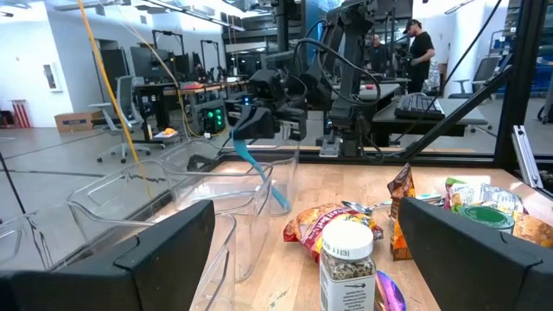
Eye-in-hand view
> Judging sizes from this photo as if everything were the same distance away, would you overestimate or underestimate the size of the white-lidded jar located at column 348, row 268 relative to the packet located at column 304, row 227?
Overestimate
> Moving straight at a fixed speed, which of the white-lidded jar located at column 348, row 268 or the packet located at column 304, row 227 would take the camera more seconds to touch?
The packet
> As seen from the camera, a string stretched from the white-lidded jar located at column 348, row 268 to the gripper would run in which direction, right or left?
Left
